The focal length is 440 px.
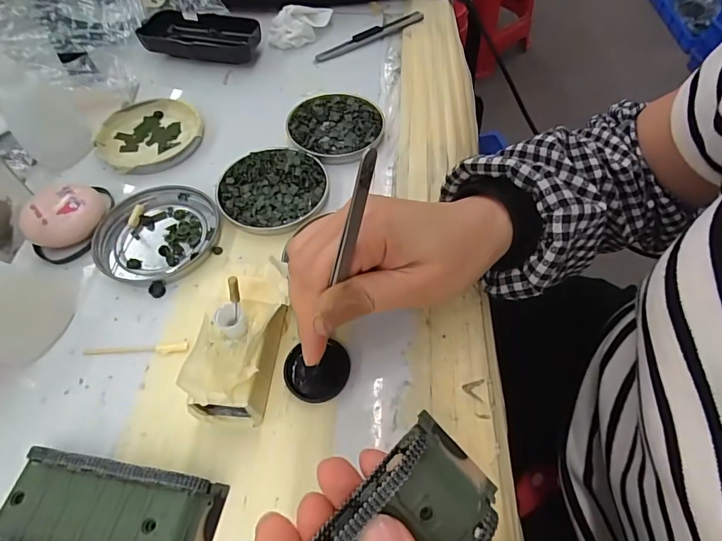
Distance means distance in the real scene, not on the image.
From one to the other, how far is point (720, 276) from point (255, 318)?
0.744 feet

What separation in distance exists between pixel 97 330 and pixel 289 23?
33.0 centimetres

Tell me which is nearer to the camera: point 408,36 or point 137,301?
point 137,301

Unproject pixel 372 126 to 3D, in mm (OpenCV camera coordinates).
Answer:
(11, -119, 351)

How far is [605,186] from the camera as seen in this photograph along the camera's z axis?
0.952 ft

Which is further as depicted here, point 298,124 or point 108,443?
point 298,124

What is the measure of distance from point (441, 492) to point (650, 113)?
0.32 metres

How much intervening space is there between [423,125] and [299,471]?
269 mm

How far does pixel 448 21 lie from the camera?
17.63 inches

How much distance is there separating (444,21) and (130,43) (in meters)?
0.32

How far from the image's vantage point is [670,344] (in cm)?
20.8

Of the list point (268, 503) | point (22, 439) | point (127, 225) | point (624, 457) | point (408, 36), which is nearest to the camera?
point (268, 503)

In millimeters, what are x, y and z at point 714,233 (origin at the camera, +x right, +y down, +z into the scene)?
(169, -17, 196)

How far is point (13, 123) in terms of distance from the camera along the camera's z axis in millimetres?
319

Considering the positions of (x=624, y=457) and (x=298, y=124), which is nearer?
(x=624, y=457)

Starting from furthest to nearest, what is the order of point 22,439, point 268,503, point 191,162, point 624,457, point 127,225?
1. point 191,162
2. point 127,225
3. point 624,457
4. point 22,439
5. point 268,503

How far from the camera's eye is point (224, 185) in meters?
0.32

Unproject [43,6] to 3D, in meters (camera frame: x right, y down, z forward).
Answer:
(-0.292, -0.246, 0.409)

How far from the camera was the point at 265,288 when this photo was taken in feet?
0.81

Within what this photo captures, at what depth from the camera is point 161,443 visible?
23.9cm

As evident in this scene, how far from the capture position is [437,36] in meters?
0.43

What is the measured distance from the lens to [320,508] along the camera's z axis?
16.4 cm

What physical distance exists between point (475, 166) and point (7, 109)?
321 mm
